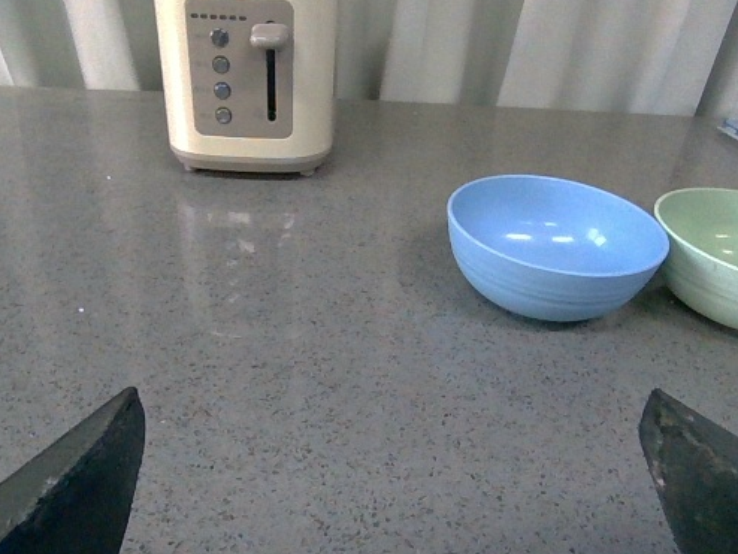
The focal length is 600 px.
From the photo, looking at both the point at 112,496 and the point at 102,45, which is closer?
the point at 112,496

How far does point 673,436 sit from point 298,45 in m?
0.444

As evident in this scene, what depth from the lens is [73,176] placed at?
531 mm

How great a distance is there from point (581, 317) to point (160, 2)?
39.1 cm

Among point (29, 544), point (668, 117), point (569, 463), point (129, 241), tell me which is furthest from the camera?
point (668, 117)

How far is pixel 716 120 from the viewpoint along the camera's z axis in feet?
2.661

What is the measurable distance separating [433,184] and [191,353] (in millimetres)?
309

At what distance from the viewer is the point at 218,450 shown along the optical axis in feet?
0.910

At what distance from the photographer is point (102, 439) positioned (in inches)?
3.18

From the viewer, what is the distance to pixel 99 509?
0.264 feet

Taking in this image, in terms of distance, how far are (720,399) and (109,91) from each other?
0.744 meters

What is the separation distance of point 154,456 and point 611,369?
0.835 feet

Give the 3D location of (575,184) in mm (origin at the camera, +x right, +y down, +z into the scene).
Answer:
(146, -65, 431)

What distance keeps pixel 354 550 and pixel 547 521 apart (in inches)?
3.35

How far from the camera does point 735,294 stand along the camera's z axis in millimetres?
356

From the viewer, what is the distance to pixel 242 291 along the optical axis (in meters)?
0.391

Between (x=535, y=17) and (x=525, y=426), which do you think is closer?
(x=525, y=426)

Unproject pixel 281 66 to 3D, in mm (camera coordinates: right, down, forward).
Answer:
(-71, -170, 479)

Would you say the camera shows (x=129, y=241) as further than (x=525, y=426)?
Yes

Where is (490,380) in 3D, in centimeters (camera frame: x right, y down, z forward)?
(6.7, 5.7, 33.5)

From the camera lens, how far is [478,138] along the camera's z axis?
69.0 centimetres

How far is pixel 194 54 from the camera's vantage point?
0.472m

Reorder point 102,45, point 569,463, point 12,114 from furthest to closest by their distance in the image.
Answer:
point 102,45 > point 12,114 > point 569,463
